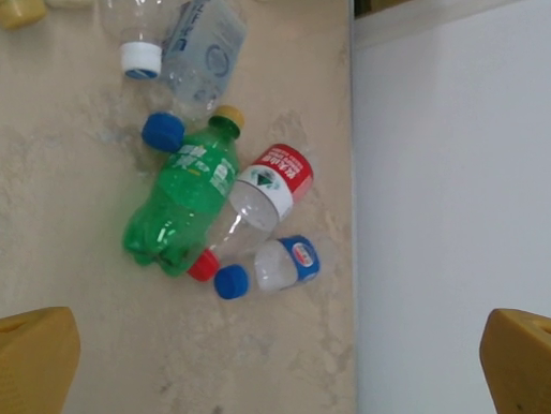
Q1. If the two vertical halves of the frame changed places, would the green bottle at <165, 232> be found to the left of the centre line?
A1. No.

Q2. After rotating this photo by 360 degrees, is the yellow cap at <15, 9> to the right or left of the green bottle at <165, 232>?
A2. Left.

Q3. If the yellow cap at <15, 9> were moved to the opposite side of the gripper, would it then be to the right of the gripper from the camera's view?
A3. Yes.

